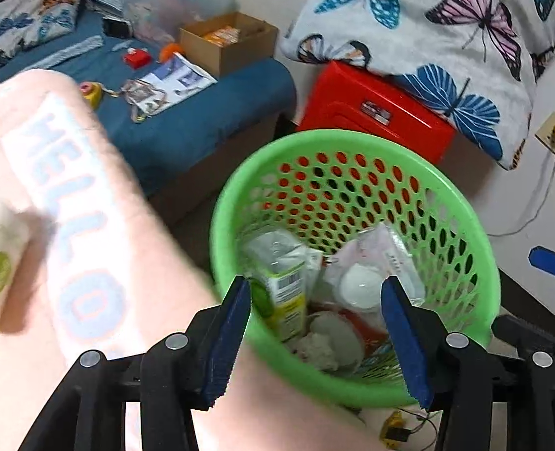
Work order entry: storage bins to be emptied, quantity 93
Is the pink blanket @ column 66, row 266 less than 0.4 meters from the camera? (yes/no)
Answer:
Yes.
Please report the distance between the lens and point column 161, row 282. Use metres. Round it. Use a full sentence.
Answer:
The distance between the lens and point column 161, row 282 is 0.20 meters.
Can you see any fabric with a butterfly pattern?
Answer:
Yes, there is white fabric printed with butterflies near the top right.
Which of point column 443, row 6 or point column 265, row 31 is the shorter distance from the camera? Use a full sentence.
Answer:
Comparing point column 443, row 6 with point column 265, row 31, the nearer to the camera is point column 443, row 6.
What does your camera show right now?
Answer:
Your dark gripper fingers are in front of a round green container with holes holding some discarded-looking packaging, beside a pale pink surface with lettering, with a blue surface holding small items and butterfly-print fabric behind.
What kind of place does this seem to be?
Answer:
A cluttered indoor living space
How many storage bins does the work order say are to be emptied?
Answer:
The work order lists 93 storage bins to be emptied.
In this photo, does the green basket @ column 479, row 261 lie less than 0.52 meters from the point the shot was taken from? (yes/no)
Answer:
Yes.
